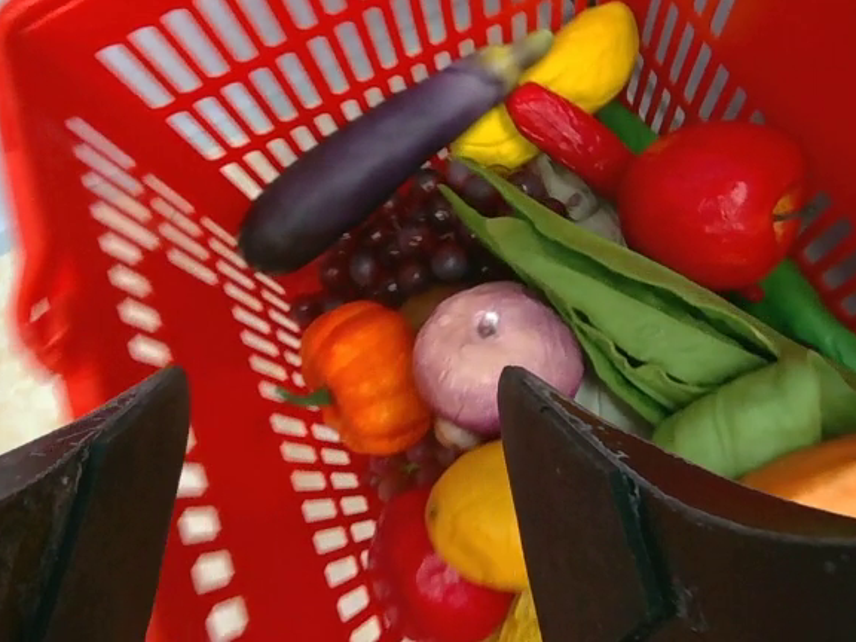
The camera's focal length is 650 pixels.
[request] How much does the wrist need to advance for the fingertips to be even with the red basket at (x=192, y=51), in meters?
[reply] Around 0.192 meters.
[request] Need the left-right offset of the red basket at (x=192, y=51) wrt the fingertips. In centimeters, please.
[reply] 7.3 centimeters to the left.
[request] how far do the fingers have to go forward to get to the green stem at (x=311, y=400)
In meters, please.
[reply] Around 0.092 meters.
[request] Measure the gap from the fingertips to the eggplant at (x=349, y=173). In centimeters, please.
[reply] Around 21.6 centimeters.
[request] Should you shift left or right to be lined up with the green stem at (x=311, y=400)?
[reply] Left.
